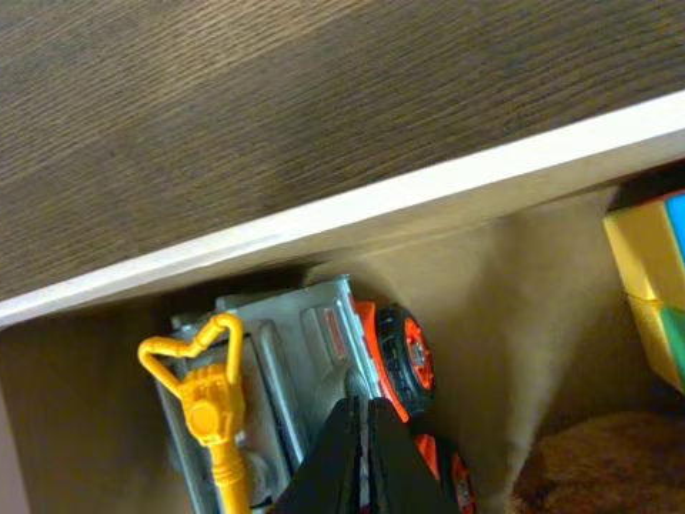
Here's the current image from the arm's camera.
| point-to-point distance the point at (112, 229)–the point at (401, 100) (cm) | 13 |
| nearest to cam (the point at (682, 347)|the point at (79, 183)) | point at (682, 347) |
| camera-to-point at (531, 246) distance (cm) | 14 |
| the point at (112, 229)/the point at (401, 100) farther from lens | point at (112, 229) |
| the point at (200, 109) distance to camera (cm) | 19 |
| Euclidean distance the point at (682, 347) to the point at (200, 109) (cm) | 18 |
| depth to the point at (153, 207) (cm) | 20 |
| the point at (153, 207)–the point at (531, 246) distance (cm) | 15 |
